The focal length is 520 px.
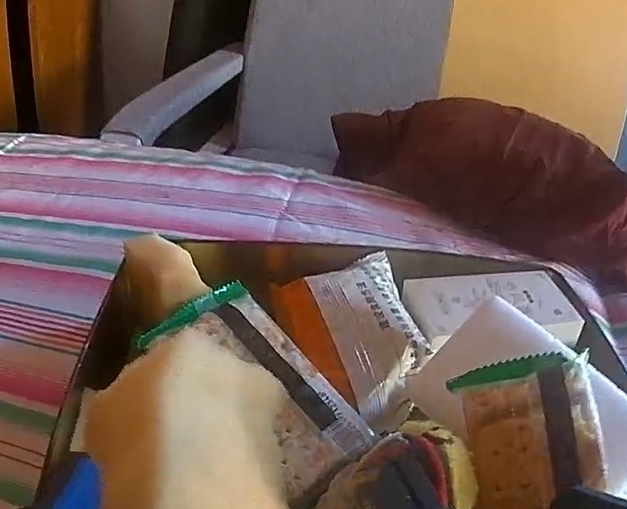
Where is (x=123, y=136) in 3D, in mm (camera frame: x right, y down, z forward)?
(-234, -154, 609)

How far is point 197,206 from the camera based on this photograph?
42.3cm

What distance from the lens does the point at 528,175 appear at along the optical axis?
41.2cm

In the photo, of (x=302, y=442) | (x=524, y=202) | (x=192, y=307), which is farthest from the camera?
(x=524, y=202)

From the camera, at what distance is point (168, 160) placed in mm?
490

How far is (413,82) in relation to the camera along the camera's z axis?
0.917m

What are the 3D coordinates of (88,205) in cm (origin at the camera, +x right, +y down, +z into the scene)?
(-18.9, -4.6, 41.0)

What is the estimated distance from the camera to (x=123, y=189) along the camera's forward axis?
1.433 ft

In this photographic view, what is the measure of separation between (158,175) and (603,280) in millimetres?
420

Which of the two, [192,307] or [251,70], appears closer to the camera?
[192,307]

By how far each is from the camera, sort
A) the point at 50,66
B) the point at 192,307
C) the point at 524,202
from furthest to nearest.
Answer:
the point at 50,66, the point at 524,202, the point at 192,307

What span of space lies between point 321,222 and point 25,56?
0.916 m

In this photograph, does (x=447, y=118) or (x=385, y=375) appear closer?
(x=385, y=375)

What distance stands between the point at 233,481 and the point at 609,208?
1.210ft

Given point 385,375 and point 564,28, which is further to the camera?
point 564,28

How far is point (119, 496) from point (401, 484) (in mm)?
77

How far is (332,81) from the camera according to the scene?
0.946 metres

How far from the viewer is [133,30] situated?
4.036ft

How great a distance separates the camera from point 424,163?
47.7cm

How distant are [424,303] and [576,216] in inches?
8.15

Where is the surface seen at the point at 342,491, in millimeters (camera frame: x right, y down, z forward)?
(11, 74, 150)

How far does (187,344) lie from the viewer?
0.518 ft

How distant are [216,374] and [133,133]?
0.535m
